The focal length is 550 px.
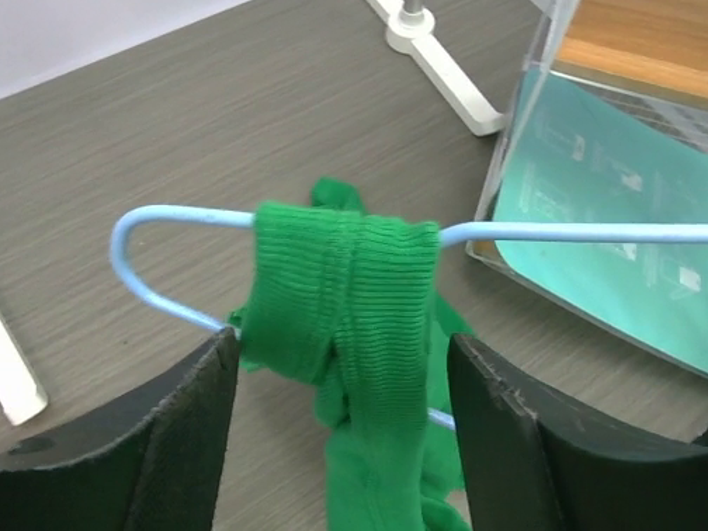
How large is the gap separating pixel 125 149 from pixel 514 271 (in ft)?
1.436

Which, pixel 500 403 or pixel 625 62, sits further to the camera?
pixel 625 62

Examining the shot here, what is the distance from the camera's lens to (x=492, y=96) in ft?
2.149

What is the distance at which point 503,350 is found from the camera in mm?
510

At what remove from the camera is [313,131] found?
0.626 m

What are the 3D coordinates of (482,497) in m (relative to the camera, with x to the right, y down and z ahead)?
(0.027, 0.049, 0.114)

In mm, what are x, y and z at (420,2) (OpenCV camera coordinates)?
(78, -306, 642)

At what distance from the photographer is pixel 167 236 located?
1.838 ft

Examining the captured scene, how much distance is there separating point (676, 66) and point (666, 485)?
35.7 centimetres

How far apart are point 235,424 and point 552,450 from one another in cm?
43.5

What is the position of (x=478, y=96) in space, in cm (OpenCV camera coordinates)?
(14.2, -19.3, 63.0)

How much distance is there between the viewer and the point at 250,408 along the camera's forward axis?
0.482m

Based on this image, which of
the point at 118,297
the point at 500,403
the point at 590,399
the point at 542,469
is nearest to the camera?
the point at 542,469

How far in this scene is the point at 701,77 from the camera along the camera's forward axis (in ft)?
1.070

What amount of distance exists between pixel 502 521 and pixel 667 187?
54.9 cm

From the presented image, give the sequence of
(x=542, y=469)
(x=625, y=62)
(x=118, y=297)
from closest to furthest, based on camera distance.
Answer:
1. (x=542, y=469)
2. (x=625, y=62)
3. (x=118, y=297)

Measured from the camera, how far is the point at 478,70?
0.674m

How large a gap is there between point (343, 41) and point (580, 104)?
30.3 cm

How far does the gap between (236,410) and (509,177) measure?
31.0cm

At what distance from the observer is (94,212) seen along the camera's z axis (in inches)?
22.53

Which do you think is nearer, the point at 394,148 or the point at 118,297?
the point at 118,297

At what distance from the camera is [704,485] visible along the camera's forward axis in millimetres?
45
